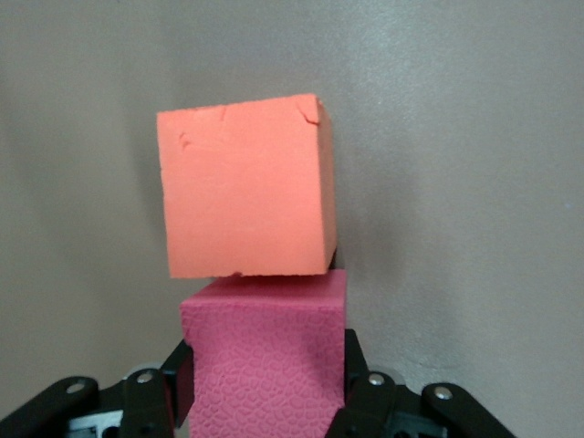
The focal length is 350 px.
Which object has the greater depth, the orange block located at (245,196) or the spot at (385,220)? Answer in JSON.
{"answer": "spot at (385,220)"}
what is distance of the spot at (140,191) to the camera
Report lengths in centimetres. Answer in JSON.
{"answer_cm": 20}
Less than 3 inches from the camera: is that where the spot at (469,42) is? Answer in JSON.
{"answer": false}
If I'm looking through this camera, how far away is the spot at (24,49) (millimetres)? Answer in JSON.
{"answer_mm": 200}
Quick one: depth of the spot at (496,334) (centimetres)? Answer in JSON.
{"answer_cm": 17}
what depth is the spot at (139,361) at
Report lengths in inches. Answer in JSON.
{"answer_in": 8}
